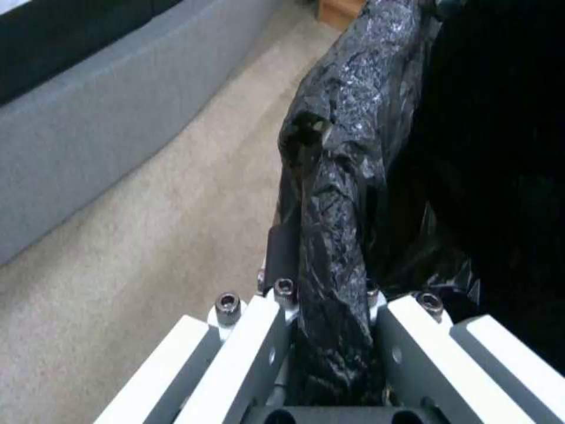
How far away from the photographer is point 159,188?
22.43 inches

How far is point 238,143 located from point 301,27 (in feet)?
1.712

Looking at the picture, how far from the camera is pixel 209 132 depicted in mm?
669

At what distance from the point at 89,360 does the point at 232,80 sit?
1.907ft

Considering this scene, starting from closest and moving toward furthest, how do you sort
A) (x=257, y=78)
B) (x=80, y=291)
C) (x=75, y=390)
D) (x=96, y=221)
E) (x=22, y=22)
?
(x=22, y=22) < (x=75, y=390) < (x=80, y=291) < (x=96, y=221) < (x=257, y=78)

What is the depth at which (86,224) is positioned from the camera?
1.661 feet

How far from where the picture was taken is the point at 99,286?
1.504ft

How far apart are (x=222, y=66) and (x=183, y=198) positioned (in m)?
0.303

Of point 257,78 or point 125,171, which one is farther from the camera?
point 257,78

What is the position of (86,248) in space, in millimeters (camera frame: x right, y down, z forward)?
(-338, 43, 485)

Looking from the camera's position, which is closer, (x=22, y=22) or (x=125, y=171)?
(x=22, y=22)

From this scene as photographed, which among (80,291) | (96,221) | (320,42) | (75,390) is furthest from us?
(320,42)

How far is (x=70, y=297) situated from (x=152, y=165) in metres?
0.237

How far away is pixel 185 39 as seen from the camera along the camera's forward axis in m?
0.568

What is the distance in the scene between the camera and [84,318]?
431 mm

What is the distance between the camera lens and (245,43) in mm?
802

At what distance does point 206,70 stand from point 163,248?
33.6cm

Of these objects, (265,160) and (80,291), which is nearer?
(80,291)

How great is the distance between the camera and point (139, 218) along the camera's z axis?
1.739ft

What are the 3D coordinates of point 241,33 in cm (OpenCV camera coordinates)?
(-11.7, -36.4, 76.4)

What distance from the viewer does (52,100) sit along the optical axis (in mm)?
397

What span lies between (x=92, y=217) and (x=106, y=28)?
0.242m

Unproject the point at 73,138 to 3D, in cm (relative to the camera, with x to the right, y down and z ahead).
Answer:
(-33.0, -9.0, 44.5)
